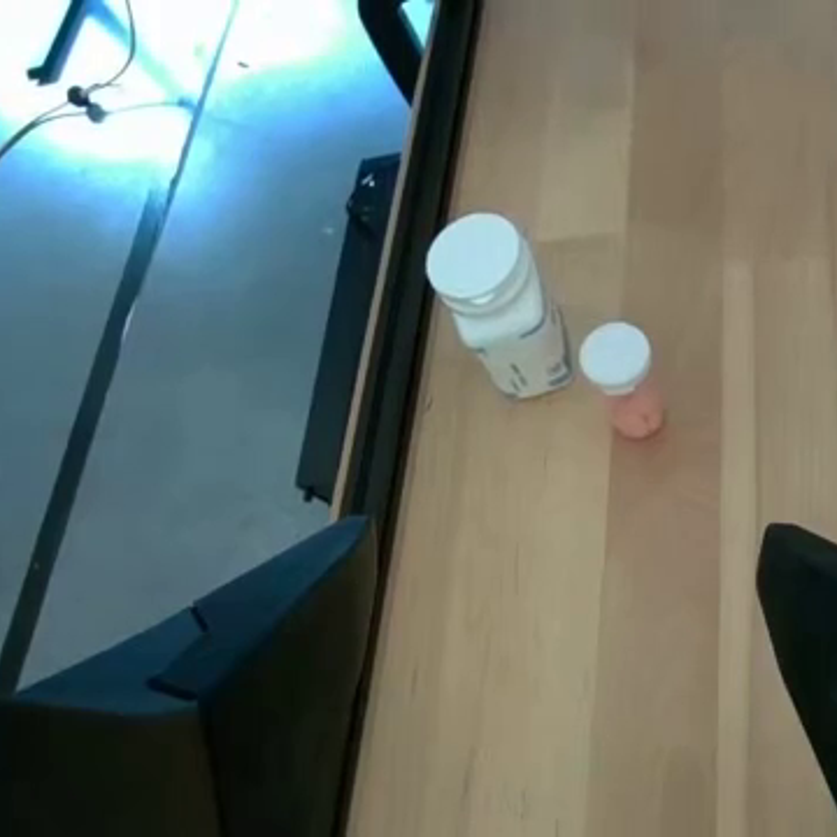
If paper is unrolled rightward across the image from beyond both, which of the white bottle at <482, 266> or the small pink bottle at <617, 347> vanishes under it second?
the small pink bottle

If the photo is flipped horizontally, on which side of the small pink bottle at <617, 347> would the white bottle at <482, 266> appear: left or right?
right

